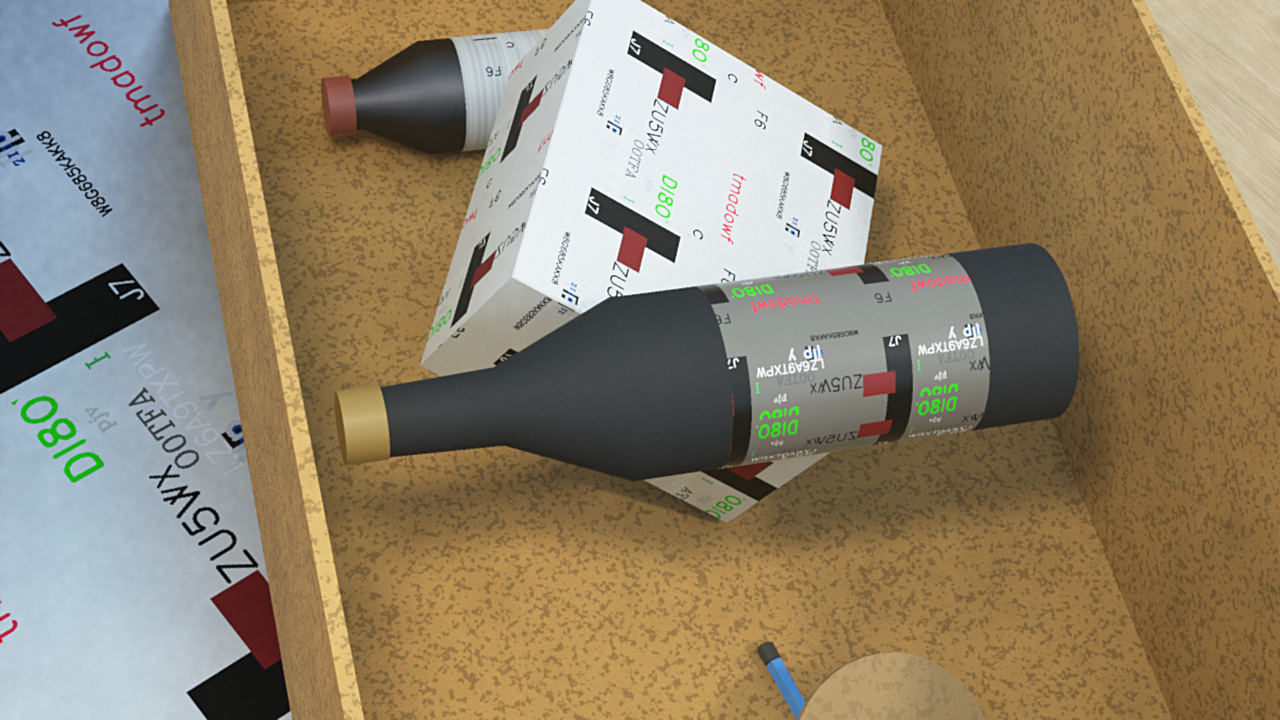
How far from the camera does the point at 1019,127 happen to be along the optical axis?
1.077 meters

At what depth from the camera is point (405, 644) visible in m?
0.967

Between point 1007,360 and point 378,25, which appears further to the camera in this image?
point 378,25

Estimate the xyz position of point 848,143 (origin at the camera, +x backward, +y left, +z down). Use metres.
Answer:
(-1.054, -0.101, -0.105)

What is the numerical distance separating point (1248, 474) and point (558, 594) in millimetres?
310

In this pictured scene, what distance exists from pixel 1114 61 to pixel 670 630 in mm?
326

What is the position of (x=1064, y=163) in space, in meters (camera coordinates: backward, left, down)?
(-1.034, -0.203, -0.094)

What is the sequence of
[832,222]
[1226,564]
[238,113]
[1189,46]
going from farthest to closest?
1. [1189,46]
2. [832,222]
3. [1226,564]
4. [238,113]

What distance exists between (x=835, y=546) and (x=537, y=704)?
0.166 metres

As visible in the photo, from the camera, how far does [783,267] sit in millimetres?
991

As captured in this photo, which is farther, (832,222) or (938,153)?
(938,153)

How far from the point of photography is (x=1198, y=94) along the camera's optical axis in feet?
8.273

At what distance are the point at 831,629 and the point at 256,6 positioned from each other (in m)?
0.463

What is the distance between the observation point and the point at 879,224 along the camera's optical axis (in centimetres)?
114.2

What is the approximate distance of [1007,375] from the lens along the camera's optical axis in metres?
0.888

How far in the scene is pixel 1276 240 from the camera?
2.411 m

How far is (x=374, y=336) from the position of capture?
1.058 metres
